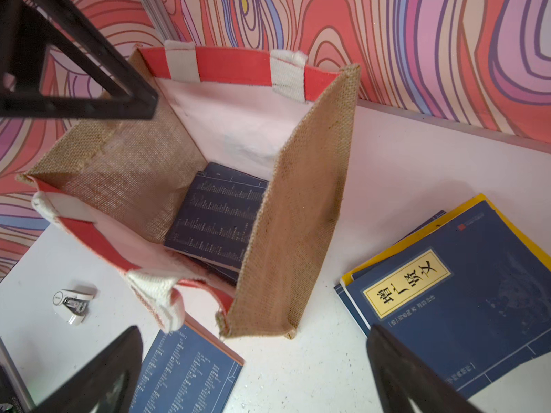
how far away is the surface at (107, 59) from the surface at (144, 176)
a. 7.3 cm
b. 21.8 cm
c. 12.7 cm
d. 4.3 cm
b
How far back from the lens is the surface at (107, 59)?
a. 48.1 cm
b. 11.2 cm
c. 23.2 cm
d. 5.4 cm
b
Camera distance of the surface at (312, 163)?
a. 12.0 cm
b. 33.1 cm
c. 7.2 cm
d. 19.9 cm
d
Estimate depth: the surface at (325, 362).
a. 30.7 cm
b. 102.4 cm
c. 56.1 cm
a
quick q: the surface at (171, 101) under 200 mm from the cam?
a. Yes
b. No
b
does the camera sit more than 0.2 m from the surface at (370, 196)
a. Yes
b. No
a
